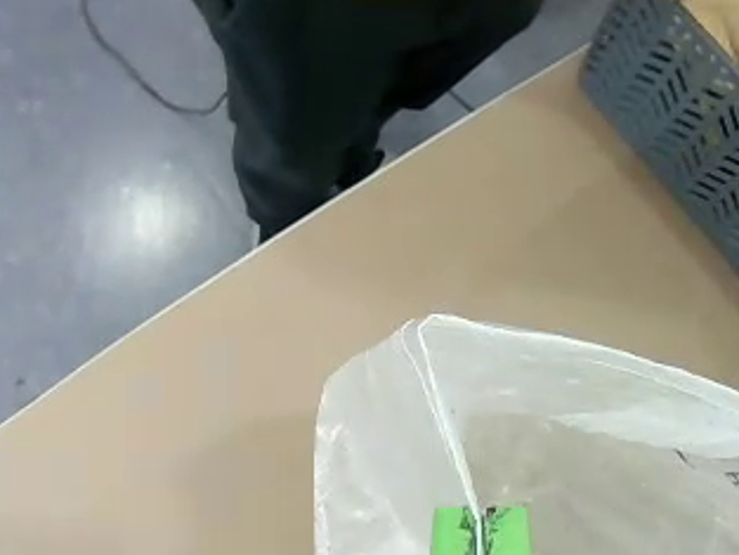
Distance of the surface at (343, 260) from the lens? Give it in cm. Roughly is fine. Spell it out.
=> forty-six centimetres
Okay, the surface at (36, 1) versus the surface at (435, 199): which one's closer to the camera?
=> the surface at (435, 199)
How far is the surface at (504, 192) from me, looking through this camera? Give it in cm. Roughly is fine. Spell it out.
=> forty-eight centimetres
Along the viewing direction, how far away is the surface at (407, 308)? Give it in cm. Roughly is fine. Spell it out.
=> forty-five centimetres
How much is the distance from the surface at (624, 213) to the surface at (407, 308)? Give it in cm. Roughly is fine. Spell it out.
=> fourteen centimetres
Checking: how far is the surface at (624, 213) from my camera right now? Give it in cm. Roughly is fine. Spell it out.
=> forty-nine centimetres
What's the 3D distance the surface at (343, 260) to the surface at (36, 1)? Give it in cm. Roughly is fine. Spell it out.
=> one hundred thirty centimetres
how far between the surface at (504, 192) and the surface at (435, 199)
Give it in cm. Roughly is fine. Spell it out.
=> four centimetres
